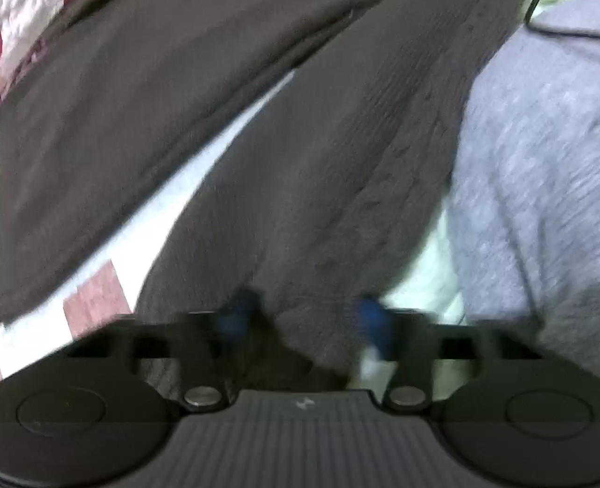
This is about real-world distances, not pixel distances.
As the crow flies, point column 401, row 244 to point column 126, row 230 is 183mm.
As the crow flies, point column 190, row 361 to point column 49, row 251 is 231mm.
As the crow flies, point column 346, row 407 to point column 190, row 299 is 124mm.
The estimated depth of point column 190, row 299 from the camera is 168mm.
Comparing point column 49, row 251 with point column 346, row 407, the nearer to the camera is point column 346, row 407.
The distance between the camera and point column 126, row 230 comes out to 224mm.
The camera is separated from point column 190, row 361 by 78mm.
